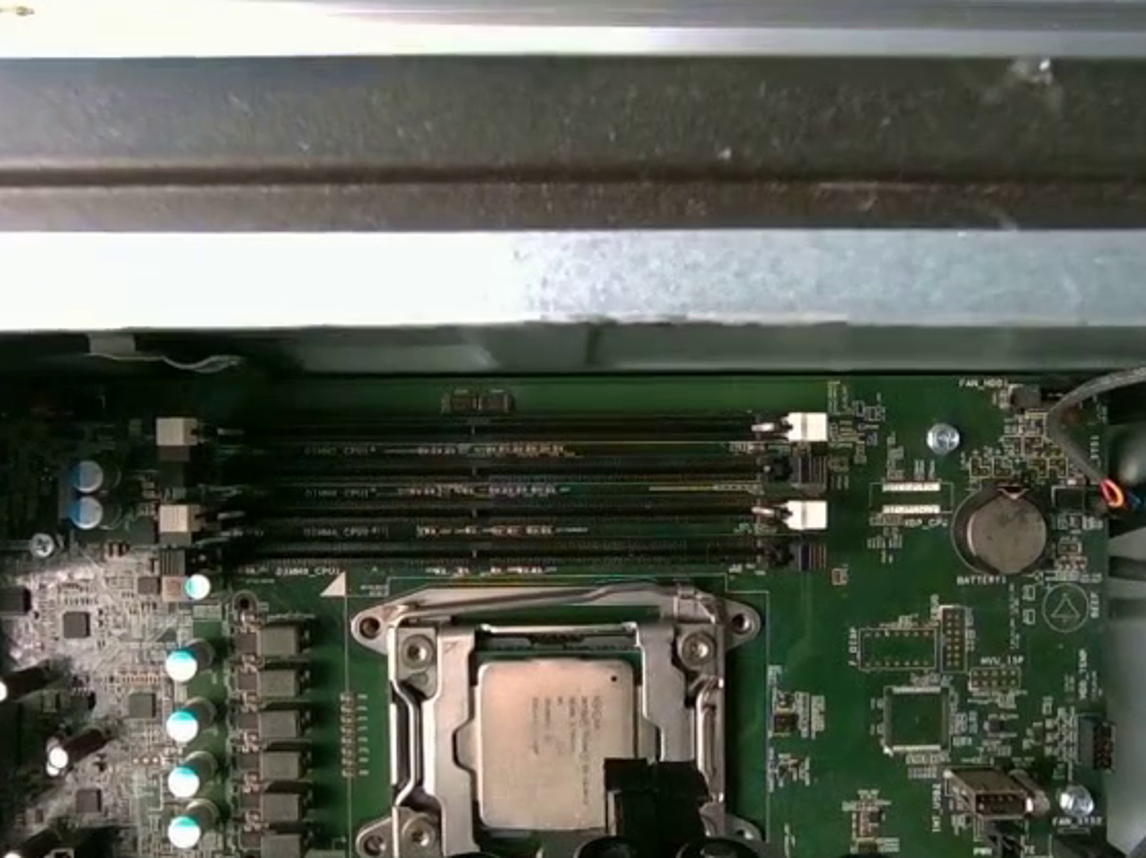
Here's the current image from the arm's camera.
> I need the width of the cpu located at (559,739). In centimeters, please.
4.5 centimeters
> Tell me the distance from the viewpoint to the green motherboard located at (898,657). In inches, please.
8.2 inches
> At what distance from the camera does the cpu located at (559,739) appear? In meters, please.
0.199 meters
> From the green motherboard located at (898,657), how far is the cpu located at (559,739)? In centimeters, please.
8.9 centimeters
